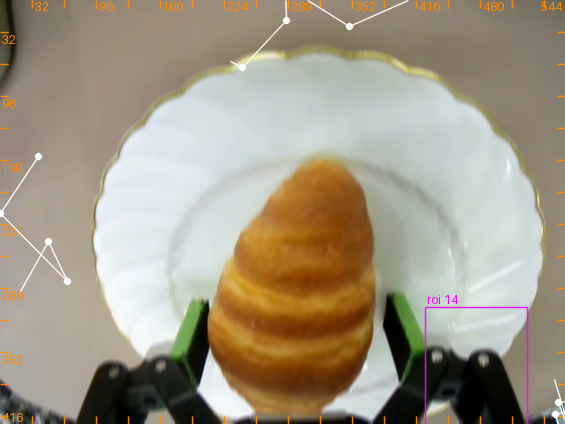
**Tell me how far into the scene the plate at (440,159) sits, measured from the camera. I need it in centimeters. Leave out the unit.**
10.2

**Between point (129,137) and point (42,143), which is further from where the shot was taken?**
point (42,143)

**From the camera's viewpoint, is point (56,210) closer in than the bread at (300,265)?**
No.

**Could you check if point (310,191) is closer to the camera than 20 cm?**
Yes.

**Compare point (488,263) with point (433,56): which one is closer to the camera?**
point (433,56)

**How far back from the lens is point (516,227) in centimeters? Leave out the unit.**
10.6

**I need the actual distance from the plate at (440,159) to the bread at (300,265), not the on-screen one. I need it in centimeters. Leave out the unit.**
6.2

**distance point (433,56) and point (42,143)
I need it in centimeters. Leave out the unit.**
19.0

